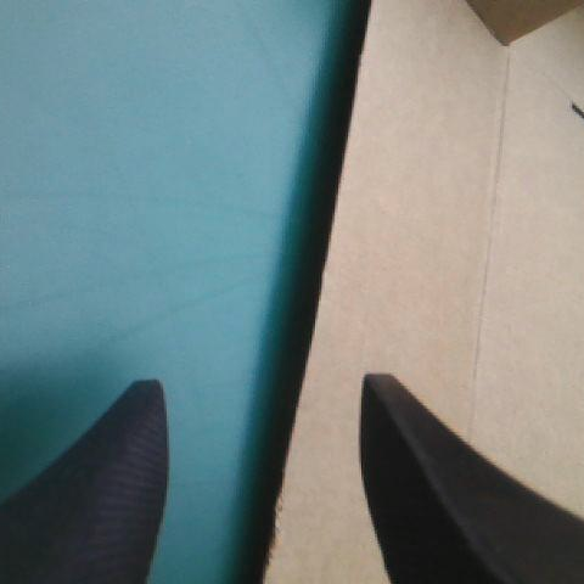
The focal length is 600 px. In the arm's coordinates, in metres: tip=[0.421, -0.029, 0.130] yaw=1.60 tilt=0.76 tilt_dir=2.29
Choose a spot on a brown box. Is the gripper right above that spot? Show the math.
Brown box: at (445, 304)
Spot straight below the gripper: (139, 394)
Gap right in the picture ~ 0.137 m
Gap up in the picture ~ 0.023 m
Picture right, in the arm's axes = (cos(yaw), sin(yaw)) = (cos(1.60), sin(1.60)) = (-0.029, 1.000)
Picture up, in the arm's axes = (-sin(yaw), cos(yaw)) = (-1.000, -0.029)
Move = gap right * picture right + gap up * picture up = 0.137 * (-0.029, 1.000) + 0.023 * (-1.000, -0.029) = (-0.027, 0.136) m
New position = tip + move = (0.421, -0.029) + (-0.027, 0.136) = (0.394, 0.107) m
Length of the move = sqrt((-0.027)**2 + 0.136**2) = 0.139 m
Lined up (within 0.02 m)? 0.139 >= 0.02, so no
